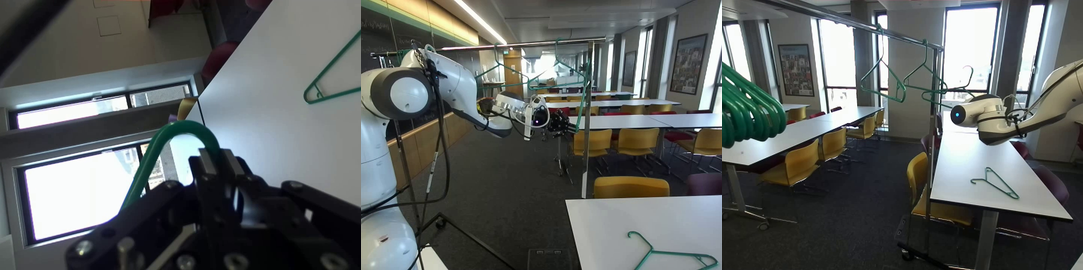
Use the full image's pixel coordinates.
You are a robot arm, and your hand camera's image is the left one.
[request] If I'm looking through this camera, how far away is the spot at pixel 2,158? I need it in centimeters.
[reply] Around 302 cm.
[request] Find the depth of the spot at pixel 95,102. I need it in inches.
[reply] Around 146 in.
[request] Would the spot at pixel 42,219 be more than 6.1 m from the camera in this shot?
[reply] No.
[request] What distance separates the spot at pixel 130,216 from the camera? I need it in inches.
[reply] Around 4 in.
